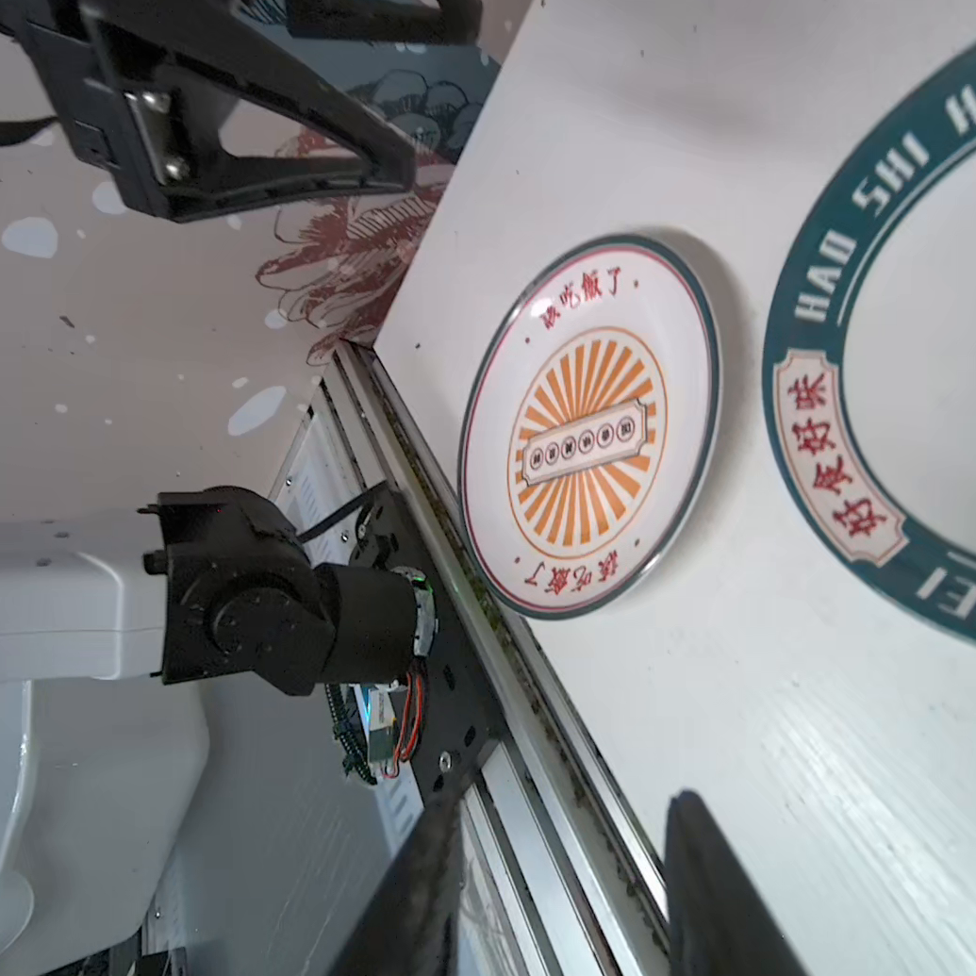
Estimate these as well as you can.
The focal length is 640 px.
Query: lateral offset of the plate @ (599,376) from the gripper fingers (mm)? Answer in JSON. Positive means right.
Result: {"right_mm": 23}
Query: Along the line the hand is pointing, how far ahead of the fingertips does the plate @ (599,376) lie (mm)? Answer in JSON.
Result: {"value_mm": 241}
